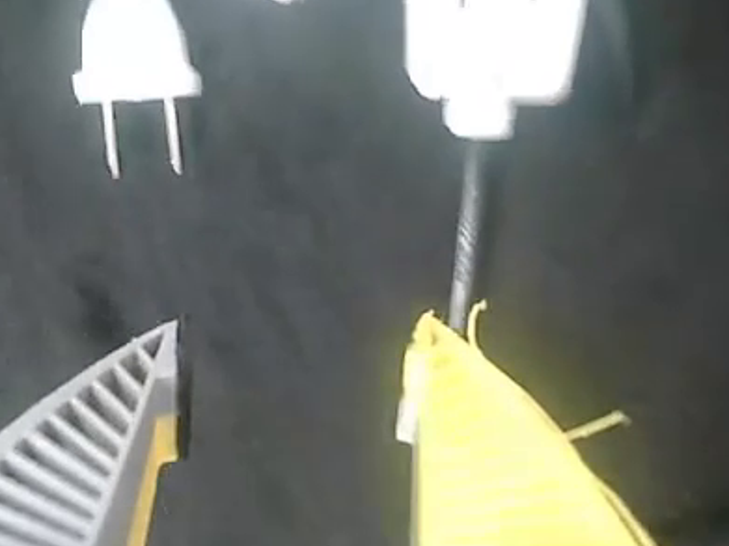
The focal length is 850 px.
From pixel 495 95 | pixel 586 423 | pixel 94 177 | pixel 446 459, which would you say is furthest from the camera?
pixel 586 423

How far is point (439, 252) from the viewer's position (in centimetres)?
17.3

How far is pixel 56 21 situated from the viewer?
0.156 m

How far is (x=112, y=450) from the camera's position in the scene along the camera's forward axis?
0.096m

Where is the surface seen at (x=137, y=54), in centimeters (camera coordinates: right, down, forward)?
(-4.3, -4.2, 15.7)

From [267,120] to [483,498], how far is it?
9.1 cm

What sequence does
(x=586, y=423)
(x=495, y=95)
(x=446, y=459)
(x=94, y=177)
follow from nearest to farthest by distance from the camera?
(x=446, y=459) < (x=495, y=95) < (x=94, y=177) < (x=586, y=423)

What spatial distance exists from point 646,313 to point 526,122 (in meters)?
0.047

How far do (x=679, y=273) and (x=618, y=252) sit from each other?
0.013 m

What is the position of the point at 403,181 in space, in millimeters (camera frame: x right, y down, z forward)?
(8, -18, 168)

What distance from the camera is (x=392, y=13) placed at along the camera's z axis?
0.512 ft

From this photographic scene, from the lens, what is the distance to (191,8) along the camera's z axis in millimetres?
156

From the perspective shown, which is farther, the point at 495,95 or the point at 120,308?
the point at 120,308

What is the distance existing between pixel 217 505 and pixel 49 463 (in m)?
0.109

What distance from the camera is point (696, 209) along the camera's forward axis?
0.172m

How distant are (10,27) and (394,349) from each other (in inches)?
3.98

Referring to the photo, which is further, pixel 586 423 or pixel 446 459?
pixel 586 423

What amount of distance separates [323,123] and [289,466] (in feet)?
0.255

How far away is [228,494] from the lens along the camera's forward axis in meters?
0.193

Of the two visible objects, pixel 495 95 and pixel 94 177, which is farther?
pixel 94 177

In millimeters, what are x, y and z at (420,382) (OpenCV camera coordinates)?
(7, 15, 117)

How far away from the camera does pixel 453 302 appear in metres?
0.177

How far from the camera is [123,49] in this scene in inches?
6.17
